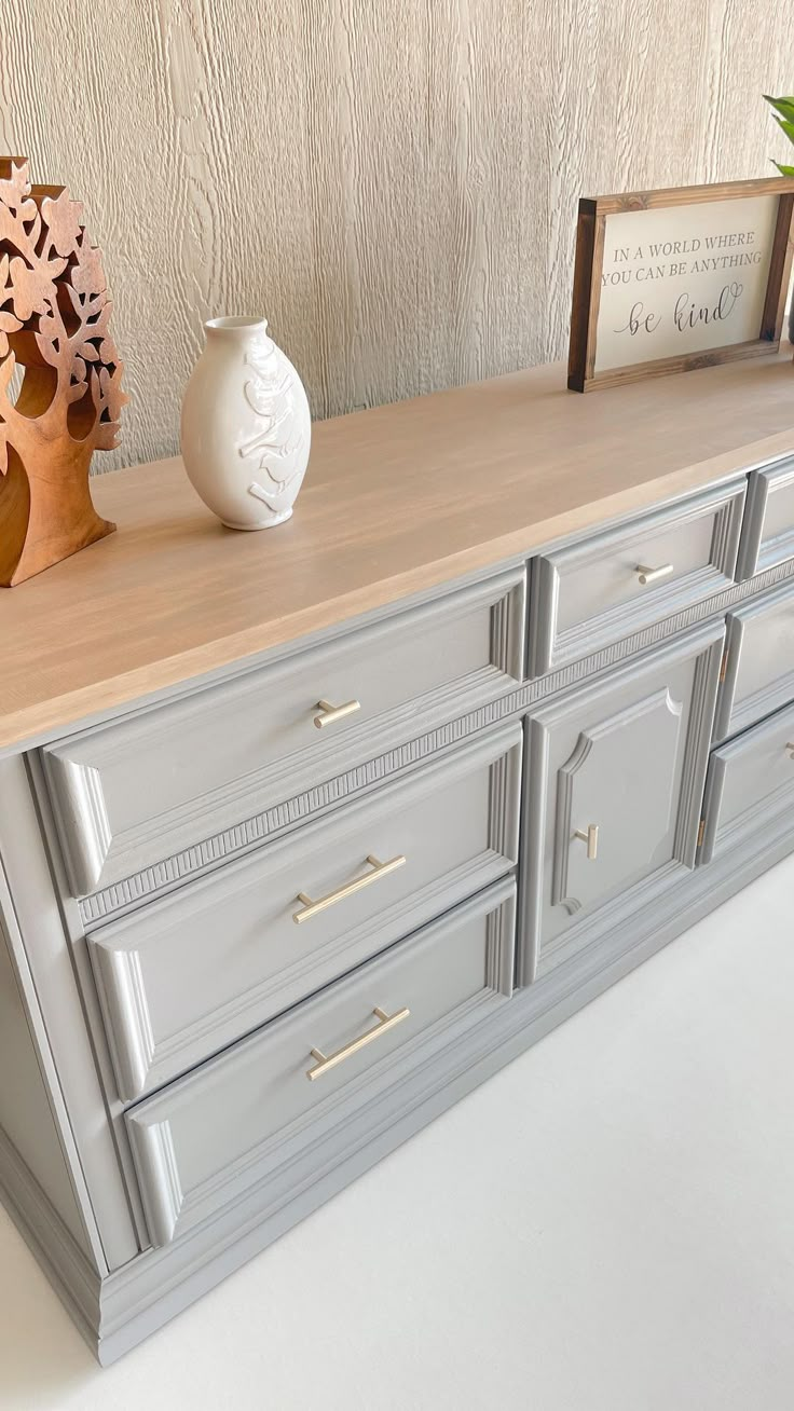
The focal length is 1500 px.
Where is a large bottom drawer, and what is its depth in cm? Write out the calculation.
Position in the image: (320, 1070)
Opposite edges: (142, 1200), (512, 929)
Span in the image = √((512 − 142)² + (1200 − 929)²) = 459 px
Real span ≈ 51.5 cm
Distance from the camera = focal length × real span ÷ span in the image = 1500 × 51.5 ÷ 459 = 168.3 cm
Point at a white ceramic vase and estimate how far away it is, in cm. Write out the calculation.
Position in the image: (244, 425)
Opposite edges: (235, 317), (252, 526)
Span in the image = √((252 − 235)² + (526 − 317)²) = 210 px
Real span ≈ 20.6 cm
Distance from the camera = focal length × real span ÷ span in the image = 1500 × 20.6 ÷ 210 = 147.1 cm
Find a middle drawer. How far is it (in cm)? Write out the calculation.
Position in the image: (301, 911)
Opposite edges: (106, 1029), (517, 779)
Span in the image = √((517 − 106)² + (1029 − 779)²) = 481 px
Real span ≈ 49.8 cm
Distance from the camera = focal length × real span ÷ span in the image = 1500 × 49.8 ÷ 481 = 155.3 cm
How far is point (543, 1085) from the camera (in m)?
1.927
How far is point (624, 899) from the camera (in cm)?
204.3
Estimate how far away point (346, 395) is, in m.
1.998
